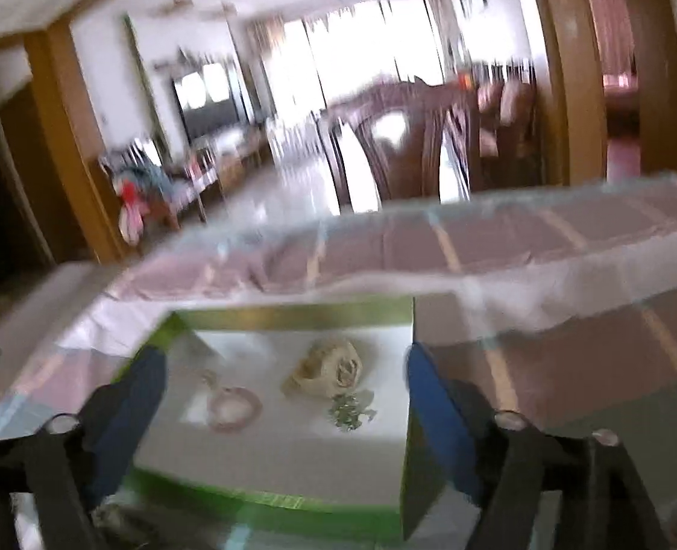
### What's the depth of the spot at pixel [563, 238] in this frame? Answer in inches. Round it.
19 in

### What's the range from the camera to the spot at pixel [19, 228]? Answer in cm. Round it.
308 cm

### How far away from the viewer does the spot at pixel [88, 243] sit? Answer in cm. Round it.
289 cm

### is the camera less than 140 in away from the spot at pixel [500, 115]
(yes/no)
yes

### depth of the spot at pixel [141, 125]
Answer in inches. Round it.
128 in

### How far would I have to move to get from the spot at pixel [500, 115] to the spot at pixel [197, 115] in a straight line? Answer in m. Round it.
3.49 m

